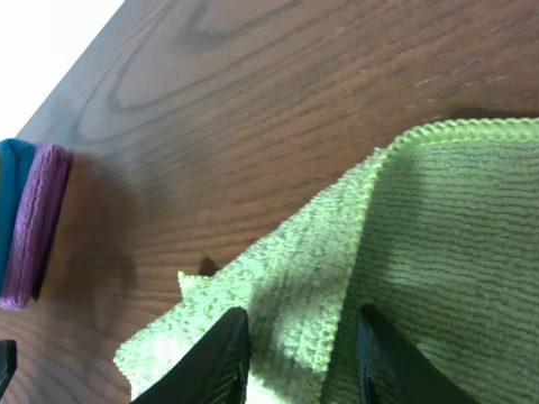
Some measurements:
the purple cloth near column 34, row 231 depth estimate: 308 mm.
the purple cloth near column 34, row 231 max extent: 143 mm.
